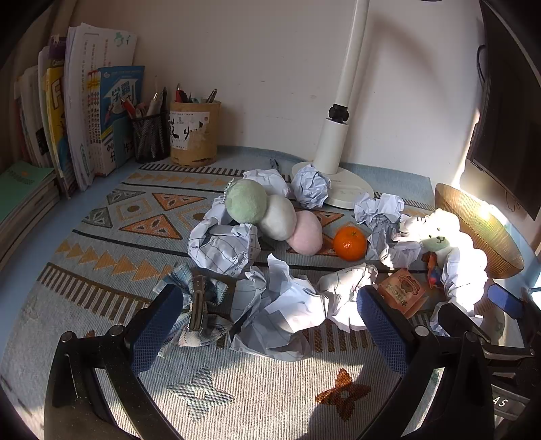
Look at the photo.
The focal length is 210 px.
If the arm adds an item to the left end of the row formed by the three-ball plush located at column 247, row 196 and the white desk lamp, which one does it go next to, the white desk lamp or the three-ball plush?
the three-ball plush
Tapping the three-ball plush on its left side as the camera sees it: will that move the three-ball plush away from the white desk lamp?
no
